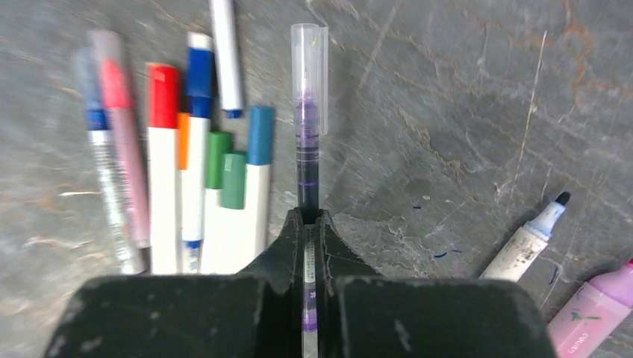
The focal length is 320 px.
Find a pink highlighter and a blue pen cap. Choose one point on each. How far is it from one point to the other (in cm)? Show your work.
Pink highlighter: pixel (596, 309), depth ≈ 16.7 cm
Blue pen cap: pixel (201, 55), depth ≈ 15.8 cm
Offset in the image plane ≈ 24.0 cm
Depth offset = 16.7 - 15.8 = 0.9 cm
Total distance = √(offset in the image plane² + depth offset²) = √(24.0² + 0.9²) = 24.0 cm
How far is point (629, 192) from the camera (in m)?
0.166
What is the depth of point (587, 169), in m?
0.165
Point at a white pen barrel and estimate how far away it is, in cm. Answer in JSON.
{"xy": [526, 245], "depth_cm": 16.3}
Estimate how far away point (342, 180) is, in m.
0.177
